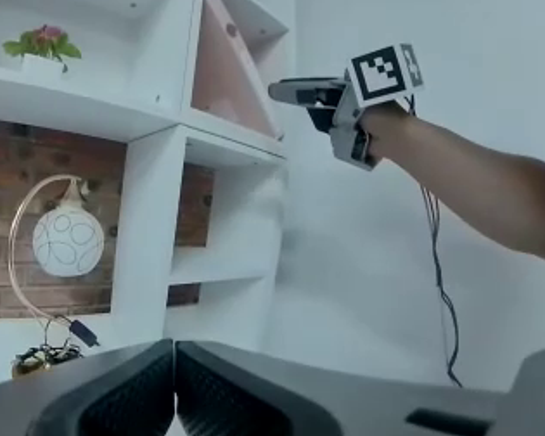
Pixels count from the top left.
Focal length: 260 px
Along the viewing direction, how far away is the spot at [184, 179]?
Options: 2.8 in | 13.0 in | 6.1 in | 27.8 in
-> 27.8 in
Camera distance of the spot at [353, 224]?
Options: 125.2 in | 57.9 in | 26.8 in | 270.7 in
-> 26.8 in
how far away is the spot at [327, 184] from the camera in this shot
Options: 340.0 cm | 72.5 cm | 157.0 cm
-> 72.5 cm
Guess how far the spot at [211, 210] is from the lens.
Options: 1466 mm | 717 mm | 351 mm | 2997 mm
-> 717 mm
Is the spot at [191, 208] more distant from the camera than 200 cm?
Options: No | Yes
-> No
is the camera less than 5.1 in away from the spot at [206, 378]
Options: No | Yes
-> Yes
